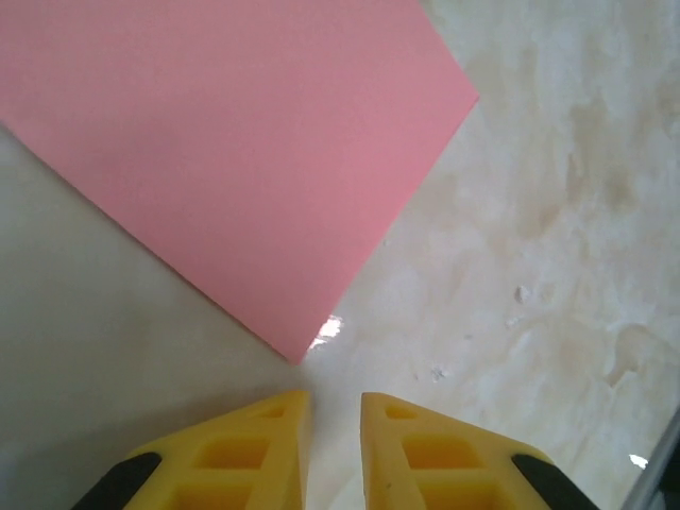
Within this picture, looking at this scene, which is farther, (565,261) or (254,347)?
(565,261)

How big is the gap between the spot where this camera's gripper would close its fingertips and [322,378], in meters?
0.011

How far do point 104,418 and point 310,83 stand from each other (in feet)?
0.269

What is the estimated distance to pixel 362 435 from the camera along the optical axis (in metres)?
0.091

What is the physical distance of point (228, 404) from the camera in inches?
3.54

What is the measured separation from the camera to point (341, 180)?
0.103 m

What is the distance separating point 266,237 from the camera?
0.304 feet

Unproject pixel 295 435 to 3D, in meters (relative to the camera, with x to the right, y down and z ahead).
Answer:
(-0.006, 0.030, 0.070)

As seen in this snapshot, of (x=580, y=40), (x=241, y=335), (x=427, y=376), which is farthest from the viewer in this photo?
(x=580, y=40)

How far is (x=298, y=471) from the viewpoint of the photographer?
0.229 ft

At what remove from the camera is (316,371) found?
0.102 meters

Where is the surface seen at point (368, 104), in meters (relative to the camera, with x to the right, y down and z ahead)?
(0.009, -0.039, 0.106)

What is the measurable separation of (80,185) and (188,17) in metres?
0.039

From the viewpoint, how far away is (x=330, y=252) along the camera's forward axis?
0.103 m

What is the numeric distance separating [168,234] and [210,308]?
17 mm

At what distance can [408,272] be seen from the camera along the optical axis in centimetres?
11.8

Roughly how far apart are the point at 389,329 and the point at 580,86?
0.132 metres

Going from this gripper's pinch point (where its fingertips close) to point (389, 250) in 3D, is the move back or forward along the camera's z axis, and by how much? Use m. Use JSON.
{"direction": "forward", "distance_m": 0.019}

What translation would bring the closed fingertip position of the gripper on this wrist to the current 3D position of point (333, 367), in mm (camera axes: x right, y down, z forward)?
(-1, -7, 11)

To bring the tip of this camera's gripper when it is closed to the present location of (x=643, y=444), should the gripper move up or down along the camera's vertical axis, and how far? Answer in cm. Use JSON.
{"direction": "down", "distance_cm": 6.7}

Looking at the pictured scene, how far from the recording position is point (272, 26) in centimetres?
9.1

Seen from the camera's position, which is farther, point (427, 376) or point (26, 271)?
point (427, 376)

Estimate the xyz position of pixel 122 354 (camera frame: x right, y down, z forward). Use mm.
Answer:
(-39, 18, 78)

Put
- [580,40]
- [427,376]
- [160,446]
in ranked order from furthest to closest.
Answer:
[580,40], [427,376], [160,446]

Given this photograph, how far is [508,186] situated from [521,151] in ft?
0.047

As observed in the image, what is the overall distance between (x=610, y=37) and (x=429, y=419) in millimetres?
189

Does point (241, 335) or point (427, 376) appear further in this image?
point (427, 376)
